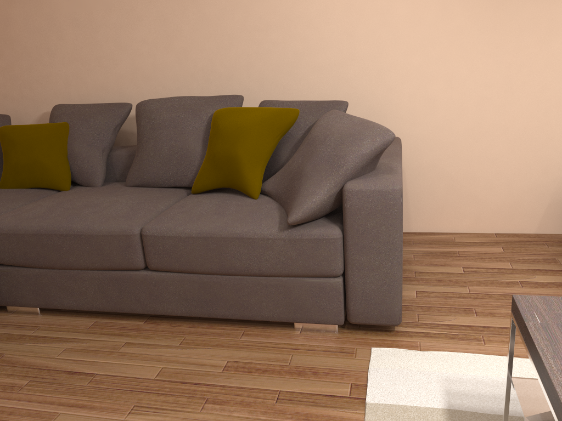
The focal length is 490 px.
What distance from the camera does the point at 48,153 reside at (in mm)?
3332

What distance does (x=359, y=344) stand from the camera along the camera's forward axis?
7.51 ft

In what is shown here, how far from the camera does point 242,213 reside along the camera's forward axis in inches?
97.7

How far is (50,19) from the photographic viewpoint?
3.75 meters

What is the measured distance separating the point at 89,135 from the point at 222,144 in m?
1.19

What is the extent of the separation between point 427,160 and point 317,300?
160 centimetres

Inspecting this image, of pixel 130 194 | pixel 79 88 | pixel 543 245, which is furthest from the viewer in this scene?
pixel 79 88

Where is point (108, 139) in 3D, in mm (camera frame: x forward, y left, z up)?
(3415, 1207, 499)

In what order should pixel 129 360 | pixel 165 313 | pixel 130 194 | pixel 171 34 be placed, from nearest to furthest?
pixel 129 360 → pixel 165 313 → pixel 130 194 → pixel 171 34

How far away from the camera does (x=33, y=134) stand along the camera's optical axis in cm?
337

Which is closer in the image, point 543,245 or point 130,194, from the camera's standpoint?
point 130,194

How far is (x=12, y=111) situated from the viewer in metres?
4.08

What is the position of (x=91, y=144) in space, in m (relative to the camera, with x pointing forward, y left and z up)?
(3.38, 1.31, 0.46)

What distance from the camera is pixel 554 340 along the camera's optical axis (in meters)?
1.27

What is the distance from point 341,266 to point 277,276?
0.31m

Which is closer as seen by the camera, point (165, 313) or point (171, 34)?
point (165, 313)

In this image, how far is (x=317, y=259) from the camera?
2.27 meters

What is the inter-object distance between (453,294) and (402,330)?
49cm

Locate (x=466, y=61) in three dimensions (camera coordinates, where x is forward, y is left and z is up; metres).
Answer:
(3.19, -1.21, 0.98)

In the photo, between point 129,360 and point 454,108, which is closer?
point 129,360

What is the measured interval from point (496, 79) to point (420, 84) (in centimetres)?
48

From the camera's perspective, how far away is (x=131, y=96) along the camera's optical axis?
3796 mm

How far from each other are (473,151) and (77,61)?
3.05 metres
